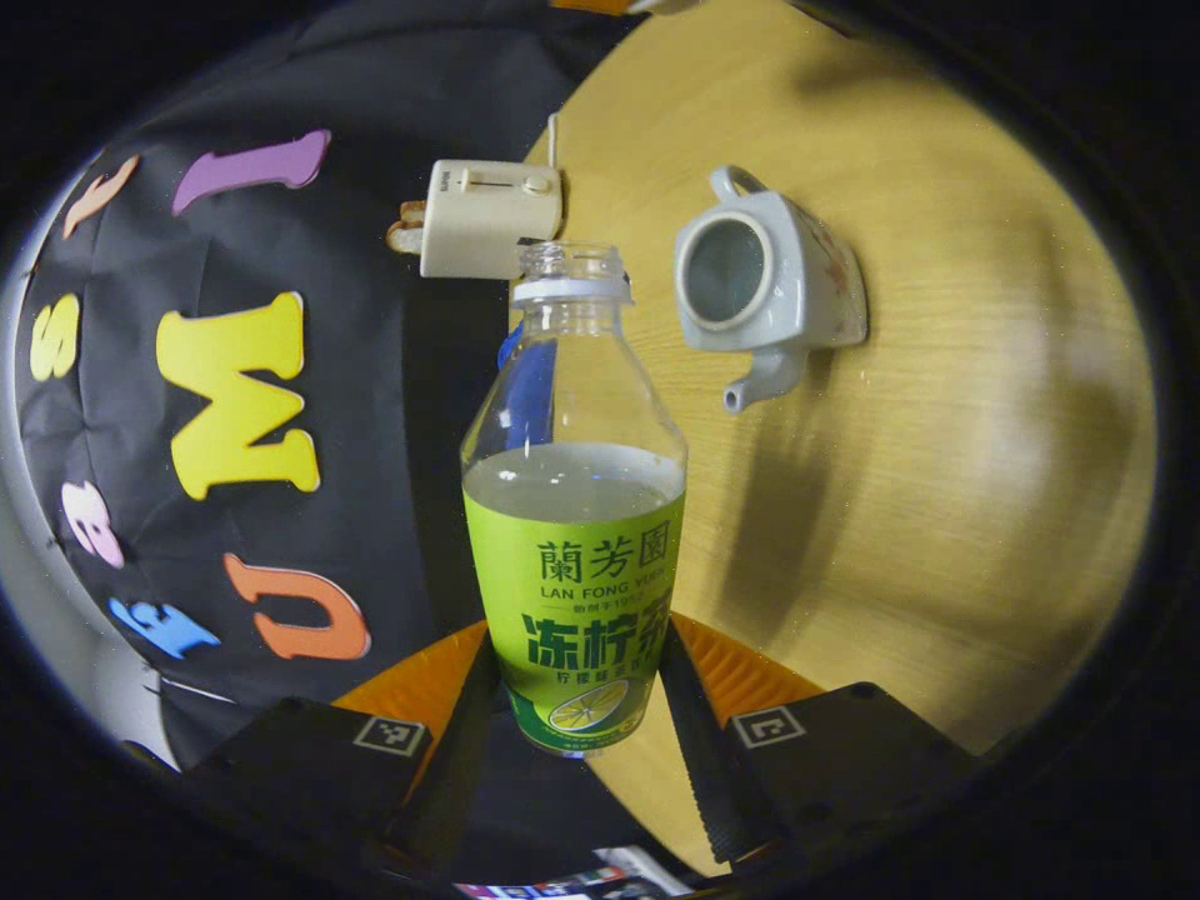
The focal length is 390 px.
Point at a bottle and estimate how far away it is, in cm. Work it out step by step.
Pixel: (574, 451)
Edge pixels: (464, 499), (683, 499)
Size in the image = 683 - 464 = 219 px
Physical size: about 4.9 cm
Distance = focal length * physical size / size in the image = 390 * 4.9 / 219 = 8.7 cm
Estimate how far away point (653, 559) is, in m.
0.085
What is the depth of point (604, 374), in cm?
8.5
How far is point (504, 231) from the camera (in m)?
0.335
